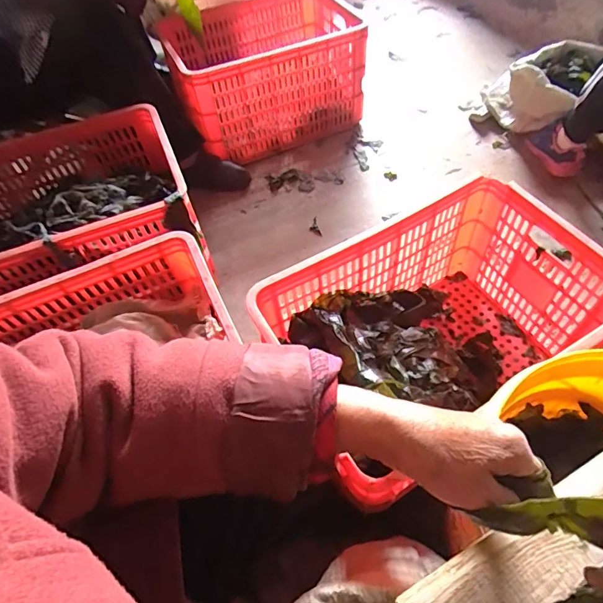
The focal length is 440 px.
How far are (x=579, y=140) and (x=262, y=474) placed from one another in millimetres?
1252

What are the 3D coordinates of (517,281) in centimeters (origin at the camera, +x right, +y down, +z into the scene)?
(43.4, -4.0, 86.3)

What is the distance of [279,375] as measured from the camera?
0.945 ft

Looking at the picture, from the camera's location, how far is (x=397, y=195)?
47.43 inches

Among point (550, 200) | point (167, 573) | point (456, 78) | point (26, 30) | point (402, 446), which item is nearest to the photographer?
point (402, 446)

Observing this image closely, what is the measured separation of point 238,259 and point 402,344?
1.833ft

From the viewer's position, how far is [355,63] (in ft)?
4.009

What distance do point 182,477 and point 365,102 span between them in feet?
4.495

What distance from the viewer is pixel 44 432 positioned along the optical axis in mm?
251

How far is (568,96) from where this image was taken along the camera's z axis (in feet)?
3.834

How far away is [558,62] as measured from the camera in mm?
1257

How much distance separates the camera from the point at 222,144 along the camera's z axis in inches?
49.16

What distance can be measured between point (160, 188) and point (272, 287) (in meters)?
0.437

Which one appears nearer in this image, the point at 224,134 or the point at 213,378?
the point at 213,378

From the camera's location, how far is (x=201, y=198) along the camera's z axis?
4.240ft

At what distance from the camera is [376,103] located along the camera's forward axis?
143.0 cm

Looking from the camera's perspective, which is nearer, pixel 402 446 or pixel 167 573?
pixel 402 446

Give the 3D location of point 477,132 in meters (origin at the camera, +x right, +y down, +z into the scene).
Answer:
(0.556, -0.532, 1.355)

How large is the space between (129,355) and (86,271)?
1.667 ft

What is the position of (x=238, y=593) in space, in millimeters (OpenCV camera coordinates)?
(-103, 479, 731)

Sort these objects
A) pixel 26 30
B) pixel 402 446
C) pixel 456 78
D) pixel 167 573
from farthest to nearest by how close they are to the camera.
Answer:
pixel 456 78
pixel 26 30
pixel 167 573
pixel 402 446

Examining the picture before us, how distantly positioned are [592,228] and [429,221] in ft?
1.965

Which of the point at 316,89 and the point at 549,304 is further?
the point at 316,89
